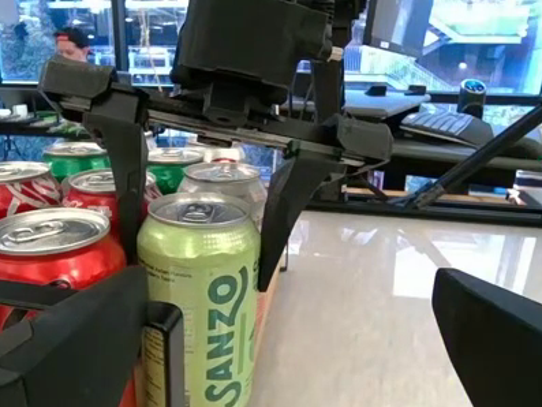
The z-distance from the camera to the point at 189,279 is 20.4 cm.
The point at 130,103 has a depth from the camera of 21.8 cm.
The straight-line distance between the point at 489,268 and the point at 123,145 is 52.2 cm.
Of the point at 489,268 and the point at 123,145, the one sitting further away is the point at 489,268.
In this photo, of the point at 346,379 and the point at 335,317, the more distant one is the point at 335,317.
By my estimate, the point at 406,131 is 115.2 cm from the camera.
